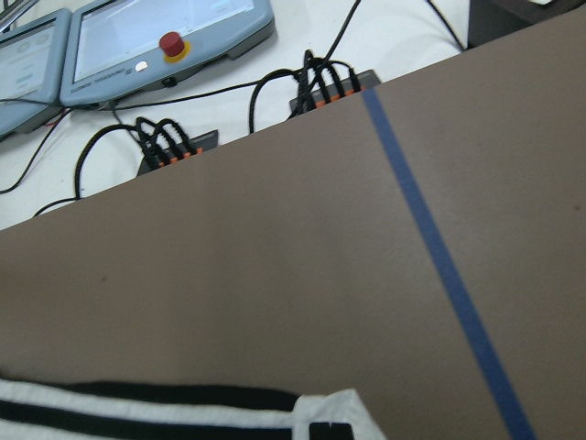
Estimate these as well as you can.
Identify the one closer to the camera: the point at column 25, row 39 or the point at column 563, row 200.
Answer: the point at column 563, row 200
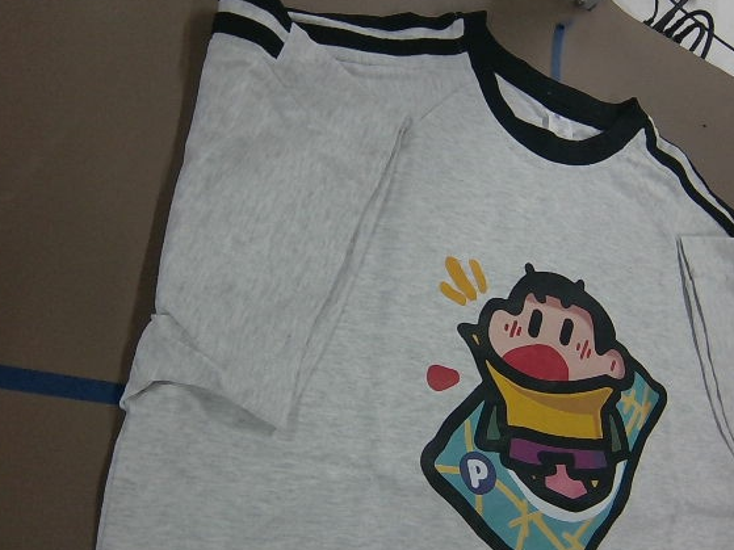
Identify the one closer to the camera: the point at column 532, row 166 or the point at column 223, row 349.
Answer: the point at column 223, row 349
